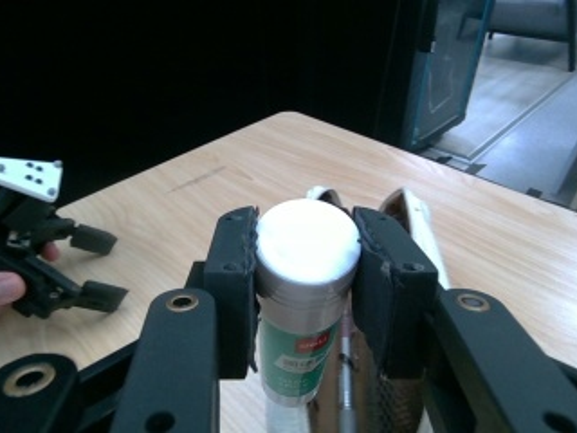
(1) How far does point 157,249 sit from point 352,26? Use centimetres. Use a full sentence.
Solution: The distance separating point 352,26 and point 157,249 is roughly 112 centimetres.
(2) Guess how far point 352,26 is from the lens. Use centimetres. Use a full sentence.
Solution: The distance from the camera to point 352,26 is 126 centimetres.
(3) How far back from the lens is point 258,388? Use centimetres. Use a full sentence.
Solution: Point 258,388 lies at roughly 28 centimetres from the camera.
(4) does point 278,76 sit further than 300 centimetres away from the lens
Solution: no
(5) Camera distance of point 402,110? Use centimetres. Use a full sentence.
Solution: The range from the camera to point 402,110 is 141 centimetres.
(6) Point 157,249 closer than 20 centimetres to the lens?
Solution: no
